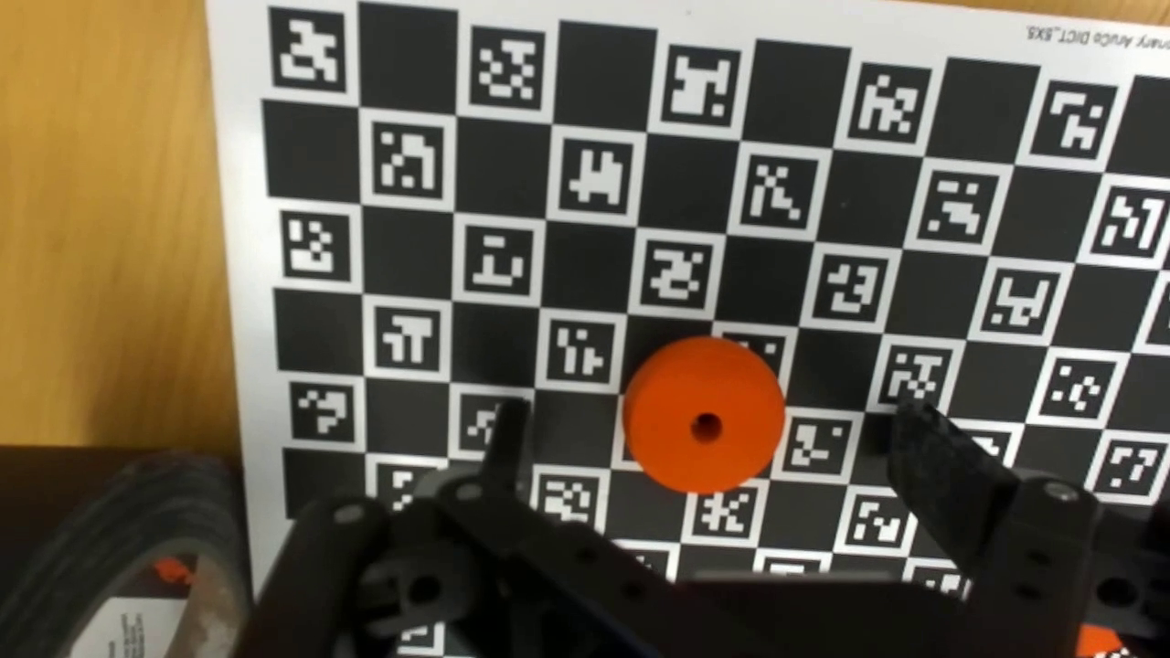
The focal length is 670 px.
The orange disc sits 14.9 cm from the camera.
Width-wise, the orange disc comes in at 3.7 cm.
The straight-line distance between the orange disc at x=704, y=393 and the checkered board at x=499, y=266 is 5.3 cm.
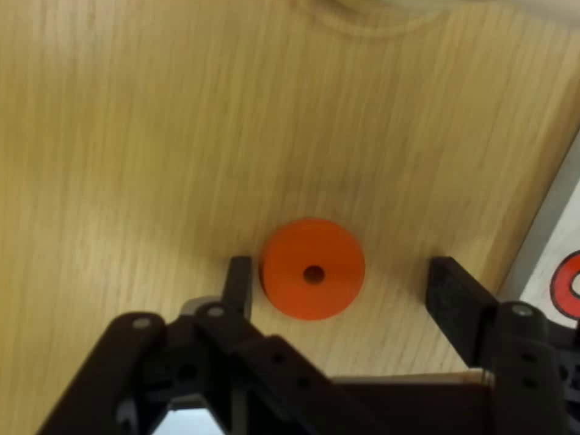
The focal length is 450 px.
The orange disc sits 15.2 cm from the camera.
